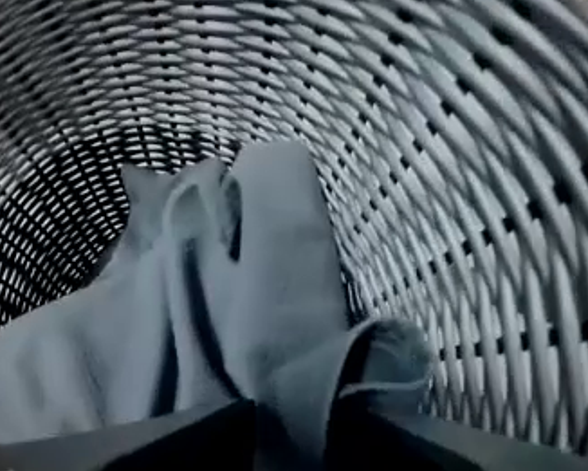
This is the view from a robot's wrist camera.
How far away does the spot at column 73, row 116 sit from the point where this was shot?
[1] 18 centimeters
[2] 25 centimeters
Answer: 1
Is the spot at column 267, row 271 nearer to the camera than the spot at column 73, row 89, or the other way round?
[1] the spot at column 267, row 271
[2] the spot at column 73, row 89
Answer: 1
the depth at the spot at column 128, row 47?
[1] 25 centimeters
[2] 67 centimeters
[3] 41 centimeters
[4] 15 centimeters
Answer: 4
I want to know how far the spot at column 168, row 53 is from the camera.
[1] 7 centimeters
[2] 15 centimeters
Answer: 2
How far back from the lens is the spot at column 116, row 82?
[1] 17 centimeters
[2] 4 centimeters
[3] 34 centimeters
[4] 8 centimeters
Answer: 1
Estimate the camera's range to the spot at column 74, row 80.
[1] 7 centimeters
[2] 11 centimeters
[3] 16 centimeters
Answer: 3
